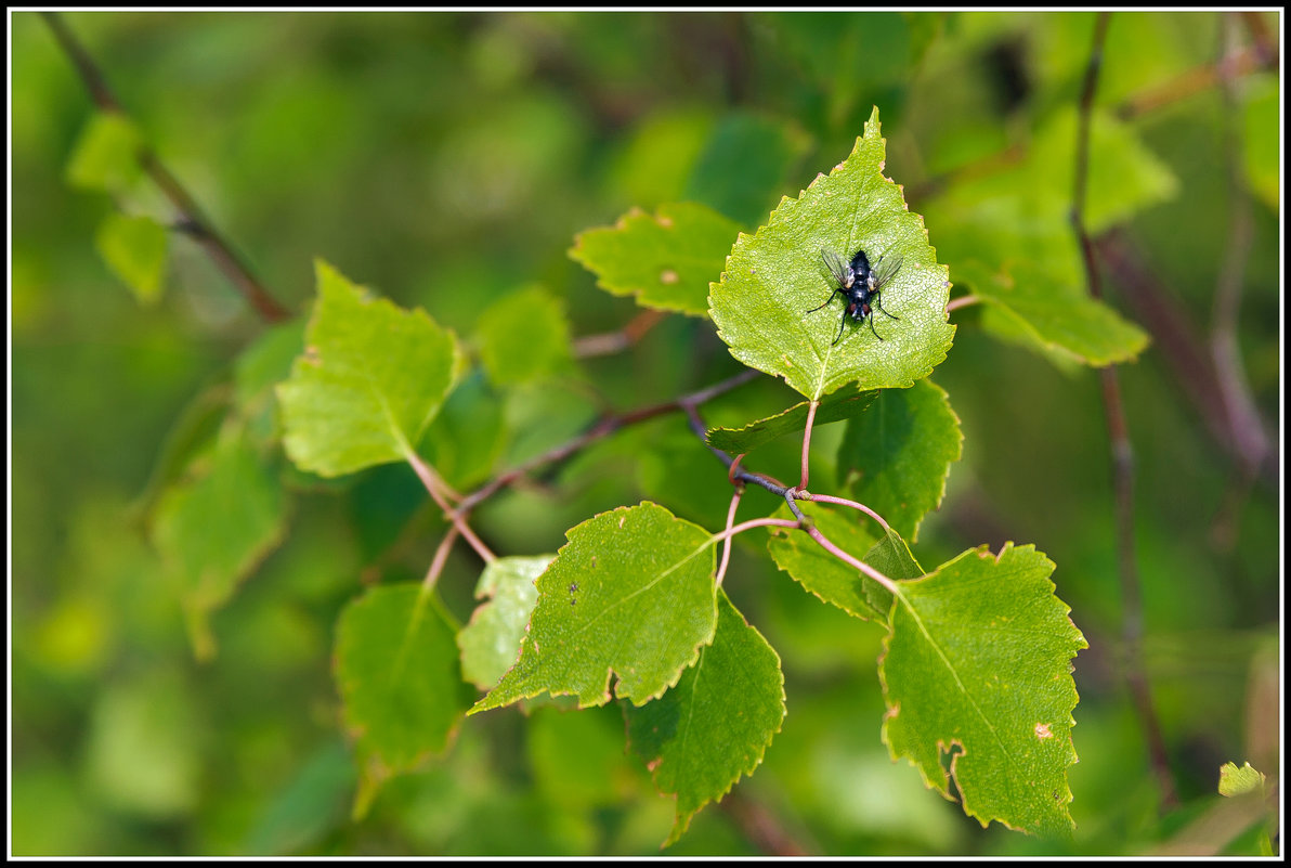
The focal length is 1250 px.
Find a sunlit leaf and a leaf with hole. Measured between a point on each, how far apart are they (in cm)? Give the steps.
Sunlit leaf: at (807, 283), depth ≈ 12.8 cm
Leaf with hole: at (986, 685), depth ≈ 12.2 cm
Offset across the image ≈ 4.3 cm
Depth offset = 12.8 − 12.2 = 0.6 cm
Distance = √(offset across the image² + depth offset²) = √(4.3² + 0.6²) = 4.3 cm
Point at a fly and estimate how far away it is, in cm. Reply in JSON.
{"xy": [859, 286], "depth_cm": 12.6}
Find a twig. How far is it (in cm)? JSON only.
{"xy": [1117, 444], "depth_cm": 19.9}
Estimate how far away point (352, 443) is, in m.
0.163
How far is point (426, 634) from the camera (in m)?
0.160
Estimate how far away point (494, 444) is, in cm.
18.8
